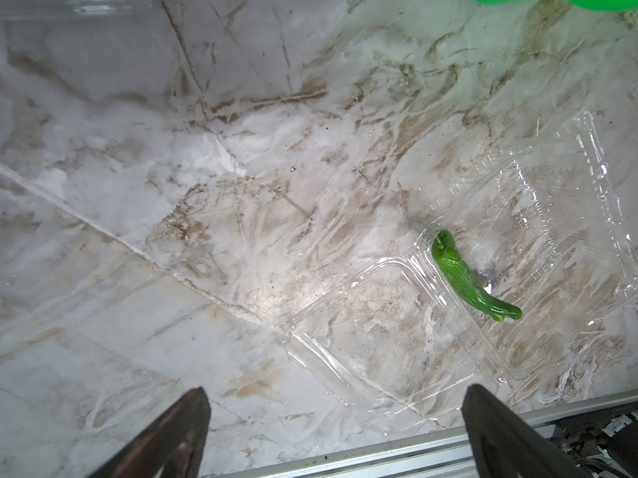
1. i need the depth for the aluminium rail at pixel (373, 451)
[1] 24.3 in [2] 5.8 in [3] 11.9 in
3
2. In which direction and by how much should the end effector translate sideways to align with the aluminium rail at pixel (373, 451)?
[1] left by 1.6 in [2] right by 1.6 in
2
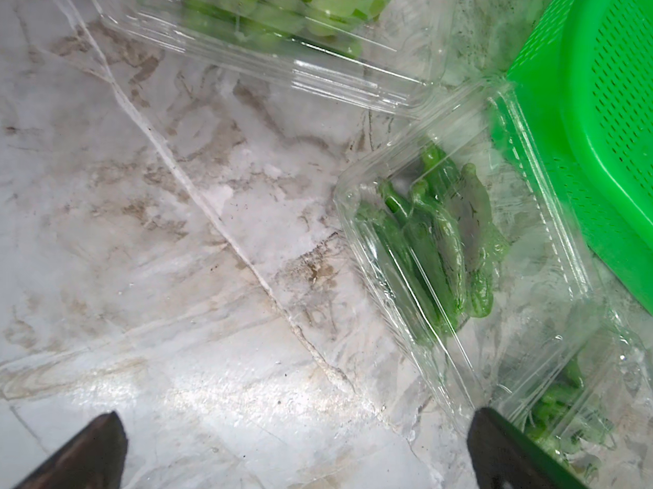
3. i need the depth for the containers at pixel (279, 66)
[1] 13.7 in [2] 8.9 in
2
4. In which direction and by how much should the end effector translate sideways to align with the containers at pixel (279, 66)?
left by 0.5 in
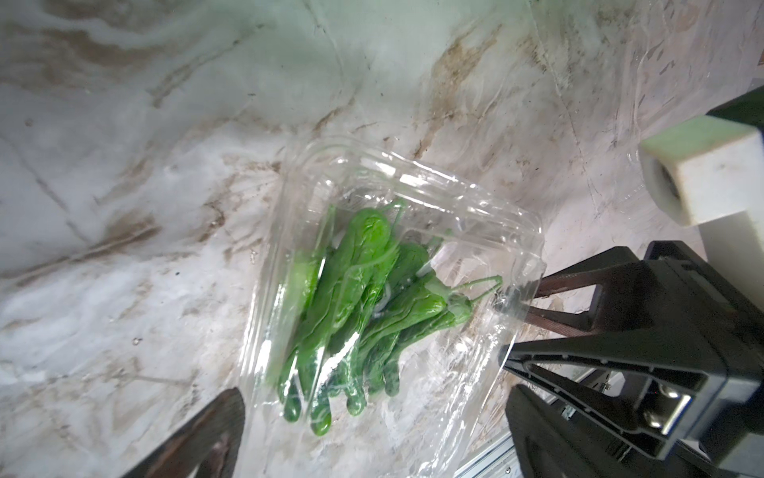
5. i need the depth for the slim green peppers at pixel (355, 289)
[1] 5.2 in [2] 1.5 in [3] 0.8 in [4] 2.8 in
1
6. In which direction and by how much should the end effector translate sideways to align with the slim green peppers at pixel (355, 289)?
left by 0.4 in
